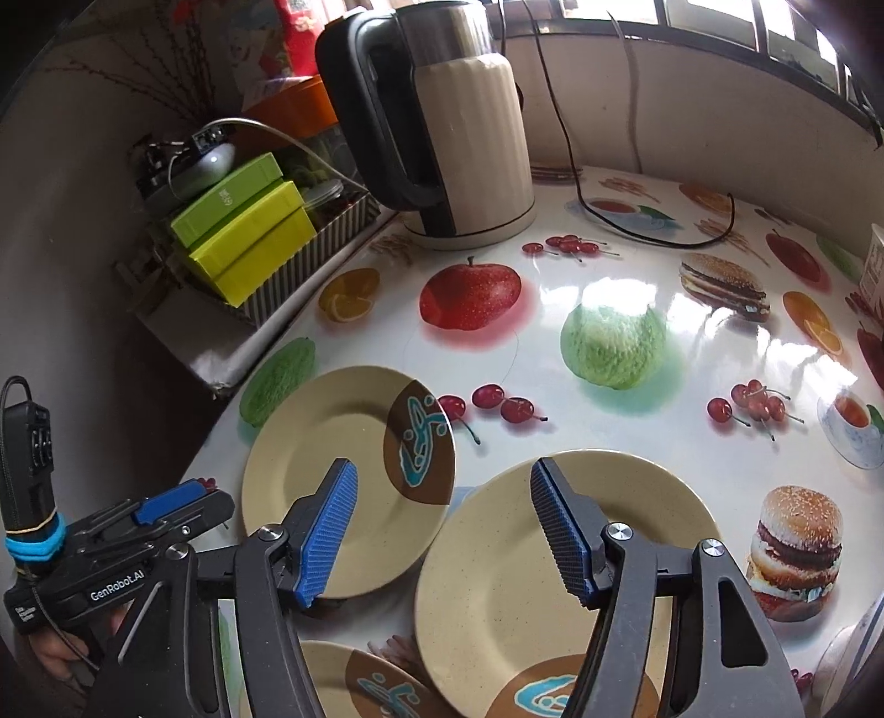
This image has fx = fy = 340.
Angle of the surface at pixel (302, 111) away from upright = 1°
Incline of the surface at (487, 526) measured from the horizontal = 20°
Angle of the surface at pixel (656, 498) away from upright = 73°
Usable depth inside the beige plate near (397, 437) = 0.013 m
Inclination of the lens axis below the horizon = 49°
